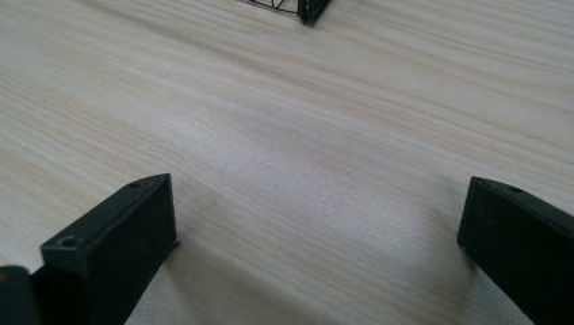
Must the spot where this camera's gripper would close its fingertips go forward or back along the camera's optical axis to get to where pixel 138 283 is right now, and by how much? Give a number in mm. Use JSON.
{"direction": "back", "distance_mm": 36}

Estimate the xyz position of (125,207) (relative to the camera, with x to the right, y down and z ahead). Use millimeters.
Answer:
(-39, 11, 71)

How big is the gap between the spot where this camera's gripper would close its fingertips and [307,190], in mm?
31

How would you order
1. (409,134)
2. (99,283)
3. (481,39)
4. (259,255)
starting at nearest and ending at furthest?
1. (99,283)
2. (259,255)
3. (409,134)
4. (481,39)

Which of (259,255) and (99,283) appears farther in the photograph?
(259,255)

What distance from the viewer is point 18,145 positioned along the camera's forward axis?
0.533 ft

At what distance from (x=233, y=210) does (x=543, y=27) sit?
22.1cm

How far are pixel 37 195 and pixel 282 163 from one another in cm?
12.6

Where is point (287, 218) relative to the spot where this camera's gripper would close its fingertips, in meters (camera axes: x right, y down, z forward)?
(-0.008, 0.020, 0.025)

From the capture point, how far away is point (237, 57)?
0.603ft

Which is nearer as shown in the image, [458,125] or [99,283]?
[99,283]

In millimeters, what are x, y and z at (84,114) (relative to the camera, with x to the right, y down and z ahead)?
(-117, -28, 169)

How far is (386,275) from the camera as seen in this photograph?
0.409 feet

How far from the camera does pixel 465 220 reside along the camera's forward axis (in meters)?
0.096

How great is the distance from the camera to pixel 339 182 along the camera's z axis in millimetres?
144

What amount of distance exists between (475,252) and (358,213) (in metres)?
0.053

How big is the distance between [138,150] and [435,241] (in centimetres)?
15.3

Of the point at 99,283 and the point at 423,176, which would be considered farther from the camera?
the point at 423,176

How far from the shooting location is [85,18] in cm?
20.7

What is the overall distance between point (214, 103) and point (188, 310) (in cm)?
10.6

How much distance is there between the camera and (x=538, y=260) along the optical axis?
0.228 feet

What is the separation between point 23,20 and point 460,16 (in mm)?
303

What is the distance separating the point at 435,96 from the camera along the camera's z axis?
0.540ft

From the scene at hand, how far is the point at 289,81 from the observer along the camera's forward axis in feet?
0.568

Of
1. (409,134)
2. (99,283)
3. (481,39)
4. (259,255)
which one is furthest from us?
(481,39)

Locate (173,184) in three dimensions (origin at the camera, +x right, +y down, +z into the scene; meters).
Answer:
(-0.056, 0.011, 0.145)

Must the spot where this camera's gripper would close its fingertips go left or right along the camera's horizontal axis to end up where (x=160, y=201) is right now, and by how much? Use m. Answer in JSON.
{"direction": "left", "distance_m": 0.046}
